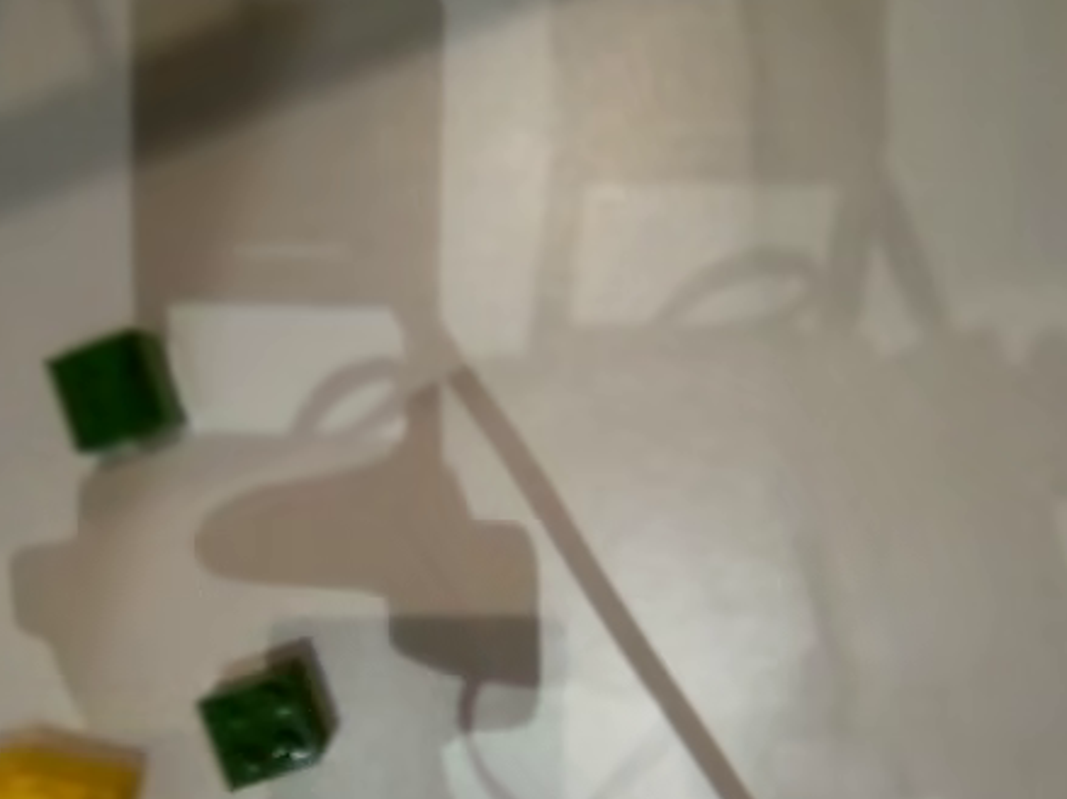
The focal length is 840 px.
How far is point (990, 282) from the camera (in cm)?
13.1
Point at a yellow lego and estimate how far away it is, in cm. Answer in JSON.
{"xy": [54, 797], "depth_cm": 14.7}
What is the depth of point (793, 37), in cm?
13.1
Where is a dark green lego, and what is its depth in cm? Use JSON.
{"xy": [113, 382], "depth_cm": 13.9}
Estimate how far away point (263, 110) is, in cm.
14.1
